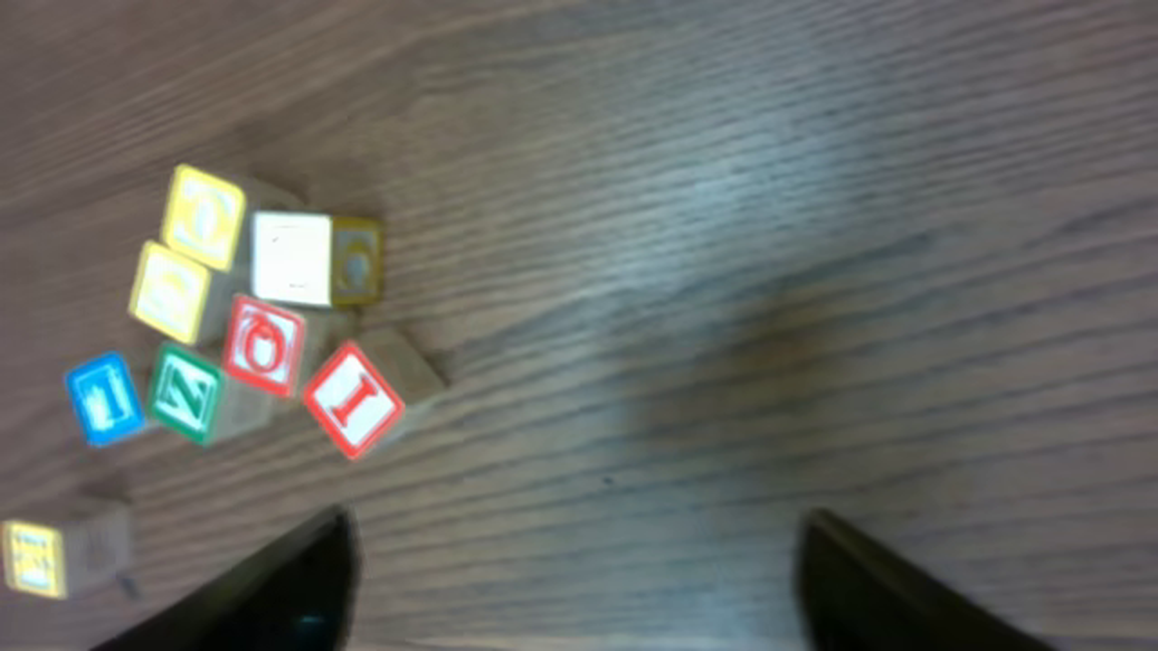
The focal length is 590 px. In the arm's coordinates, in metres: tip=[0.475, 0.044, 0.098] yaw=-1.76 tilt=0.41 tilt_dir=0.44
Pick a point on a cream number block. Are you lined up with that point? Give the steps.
Cream number block: pixel (315, 250)
Spot straight below the gripper: (653, 398)
Gap right in the image ≈ -0.107 m
Gap up in the image ≈ 0.049 m
Image right, in the arm's axes = (cos(yaw), sin(yaw)) = (cos(-1.76), sin(-1.76)) = (-0.188, -0.982)
Image up, in the arm's axes = (-sin(yaw), cos(yaw)) = (0.982, -0.188)
Move = gap right * image right + gap up * image up = -0.107 * (-0.188, -0.982) + 0.049 * (0.982, -0.188) = (0.068, 0.096) m
Goal = tip + move = (0.475, 0.044) + (0.068, 0.096) = (0.543, 0.140) m
Length of the move = sqrt(0.068^2 + 0.096^2) = 0.118 m
Lined up (within 0.02 m)? 0.118 >= 0.02, so no
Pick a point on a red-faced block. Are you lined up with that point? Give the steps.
Red-faced block: pixel (375, 387)
Spot straight below the gripper: (653, 398)
Gap right in the image ≈ -0.086 m
Gap up in the image ≈ 0.005 m
Image right, in the arm's axes = (cos(yaw), sin(yaw)) = (cos(-1.76), sin(-1.76)) = (-0.188, -0.982)
Image up, in the arm's axes = (-sin(yaw), cos(yaw)) = (0.982, -0.188)
Move = gap right * image right + gap up * image up = -0.086 * (-0.188, -0.982) + 0.005 * (0.982, -0.188) = (0.021, 0.084) m
Goal = tip + move = (0.475, 0.044) + (0.021, 0.084) = (0.496, 0.128) m
Length of the move = sqrt(0.021^2 + 0.084^2) = 0.087 m
Lined up (within 0.02 m)? 0.087 >= 0.02, so no
